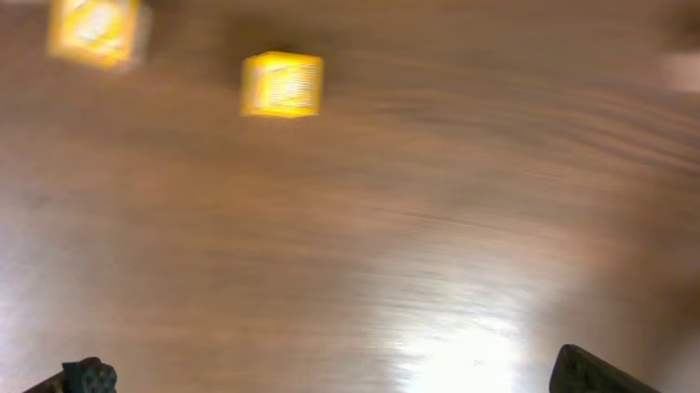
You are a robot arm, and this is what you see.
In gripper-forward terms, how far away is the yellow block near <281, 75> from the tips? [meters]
Approximately 0.170 m.
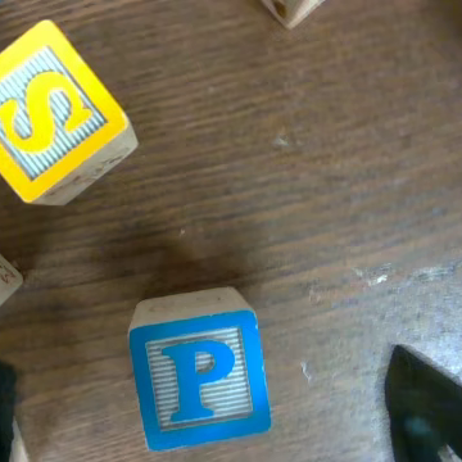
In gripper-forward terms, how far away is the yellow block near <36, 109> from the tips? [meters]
Approximately 0.027 m.
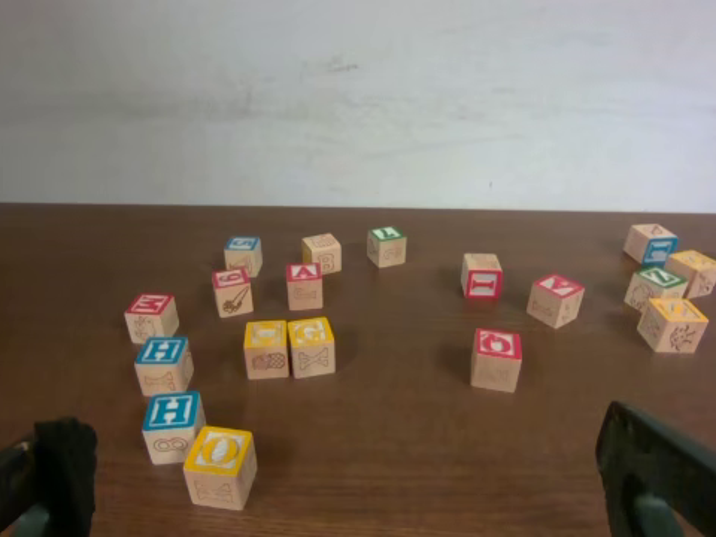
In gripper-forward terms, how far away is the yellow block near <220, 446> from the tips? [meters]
Approximately 0.126 m.
